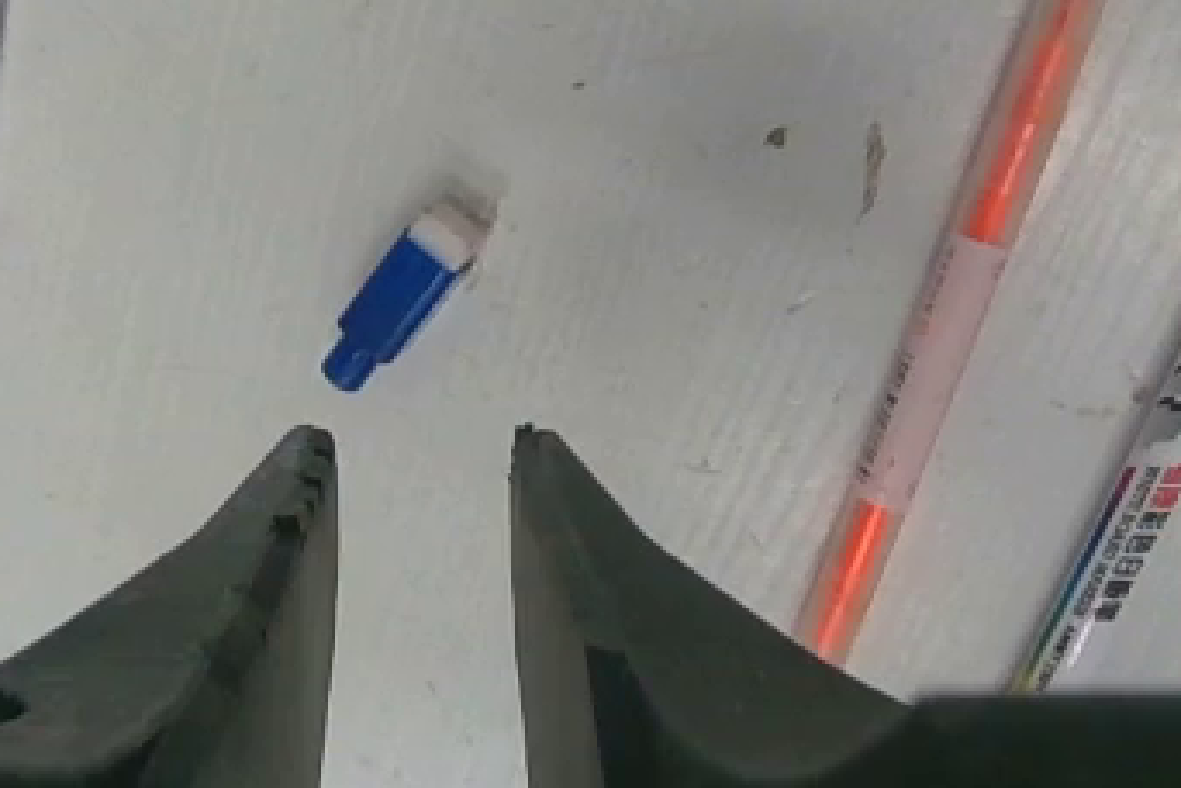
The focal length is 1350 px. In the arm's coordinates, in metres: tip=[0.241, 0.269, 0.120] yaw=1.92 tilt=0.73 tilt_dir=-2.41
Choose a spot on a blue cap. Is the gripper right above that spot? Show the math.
Blue cap: pixel (398, 302)
Where the gripper would land: (606, 286)
Gap right in the picture ≈ -0.035 m
Gap up in the picture ≈ -0.003 m
Picture right, in the arm's axes = (cos(yaw), sin(yaw)) = (cos(1.92), sin(1.92)) = (-0.342, 0.940)
Picture up, in the arm's axes = (-sin(yaw), cos(yaw)) = (-0.940, -0.342)
Move = gap right × picture right + gap up × picture up = -0.035 × (-0.342, 0.940) + (-0.003) × (-0.940, -0.342) = (0.015, -0.032) m
New position = tip + move = (0.241, 0.269) + (0.015, -0.032) = (0.256, 0.237) m
Length of the move = √(0.015² + (-0.032)²) = 0.035 m
Lined up (within 0.02 m)? 0.035 ≥ 0.02, so no
